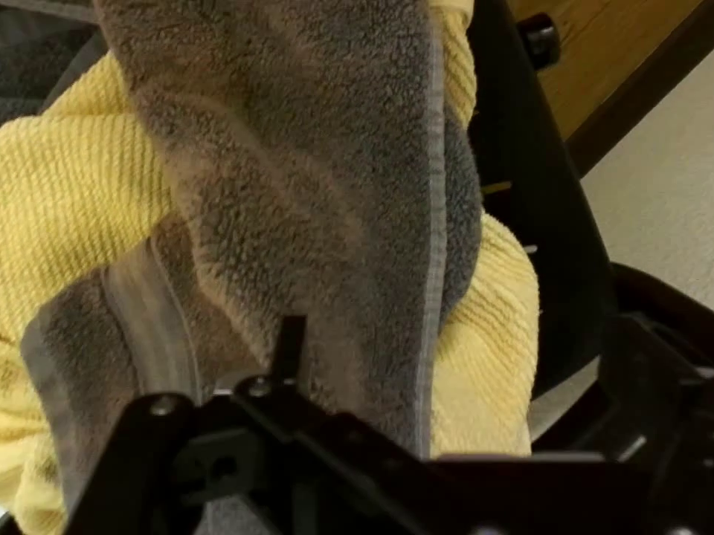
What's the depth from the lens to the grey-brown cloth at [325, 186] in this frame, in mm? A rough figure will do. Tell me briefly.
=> The grey-brown cloth at [325, 186] sits 262mm from the camera.
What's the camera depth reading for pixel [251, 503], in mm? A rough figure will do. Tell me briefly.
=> The distance from the camera to pixel [251, 503] is 115mm.
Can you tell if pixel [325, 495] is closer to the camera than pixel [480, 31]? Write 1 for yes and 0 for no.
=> 1
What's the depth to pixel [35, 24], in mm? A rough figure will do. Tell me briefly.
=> Pixel [35, 24] is at a depth of 325mm.
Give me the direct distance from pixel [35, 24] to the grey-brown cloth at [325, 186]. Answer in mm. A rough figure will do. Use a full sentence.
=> The distance separating pixel [35, 24] and the grey-brown cloth at [325, 186] is roughly 215mm.
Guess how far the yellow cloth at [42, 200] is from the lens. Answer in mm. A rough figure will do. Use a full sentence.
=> The distance between the lens and the yellow cloth at [42, 200] is 310mm.
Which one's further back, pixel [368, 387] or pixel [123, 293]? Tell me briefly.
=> For pixel [368, 387] versus pixel [123, 293], the deeper object is pixel [123, 293].
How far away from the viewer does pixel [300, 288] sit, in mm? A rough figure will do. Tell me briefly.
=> The photo places pixel [300, 288] at a depth of 249mm.
